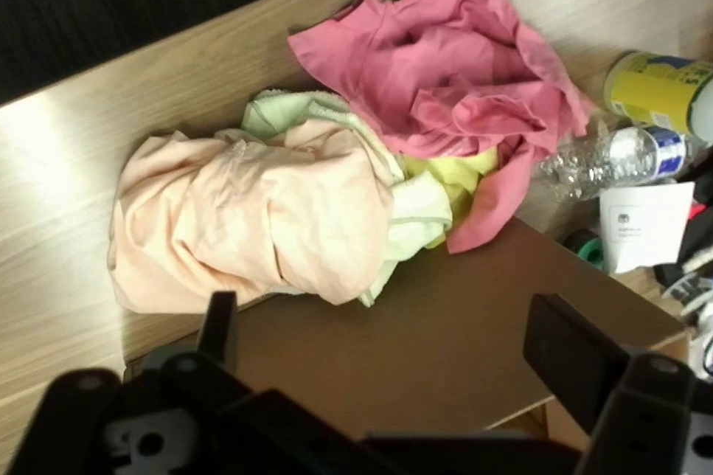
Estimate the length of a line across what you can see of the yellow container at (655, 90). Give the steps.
Physical span ≈ 6.9 cm
Edge pixels: (674, 130), (685, 58)
Span in pixels = √((685 - 674)² + (130 - 58)²) = 73 px
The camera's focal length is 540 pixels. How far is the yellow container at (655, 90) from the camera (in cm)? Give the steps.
Distance from the camera = focal length × physical span / span in pixels = 540 × 6.9 / 73 = 51.0 cm
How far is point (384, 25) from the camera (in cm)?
50.1
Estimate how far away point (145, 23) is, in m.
1.160
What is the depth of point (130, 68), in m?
0.487
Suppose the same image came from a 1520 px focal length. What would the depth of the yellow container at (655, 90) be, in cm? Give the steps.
Distance from the camera = focal length × physical span / span in pixels = 1520 × 6.9 / 73 = 143.7 cm
